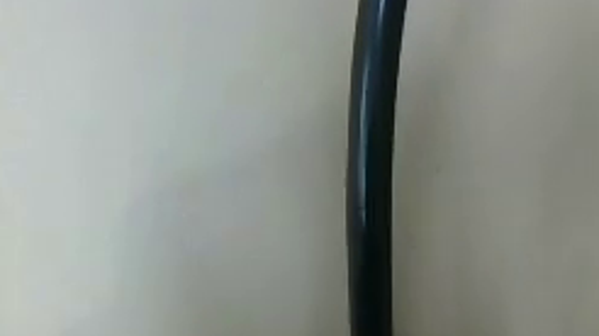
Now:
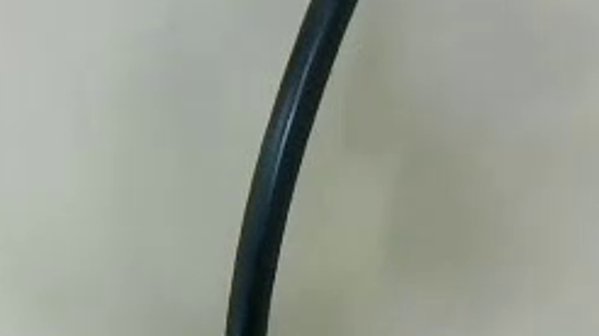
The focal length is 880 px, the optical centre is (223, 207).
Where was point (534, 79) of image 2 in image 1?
out of view
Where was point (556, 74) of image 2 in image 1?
out of view
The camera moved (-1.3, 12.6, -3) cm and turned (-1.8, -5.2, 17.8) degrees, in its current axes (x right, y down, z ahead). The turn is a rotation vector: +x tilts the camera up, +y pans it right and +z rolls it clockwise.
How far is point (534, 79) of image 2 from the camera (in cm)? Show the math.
Match in image 1: out of view, so can't triangulate
Depth ≈ 20.0 cm
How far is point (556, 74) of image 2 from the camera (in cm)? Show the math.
Match in image 1: out of view, so can't triangulate
Depth ≈ 19.9 cm
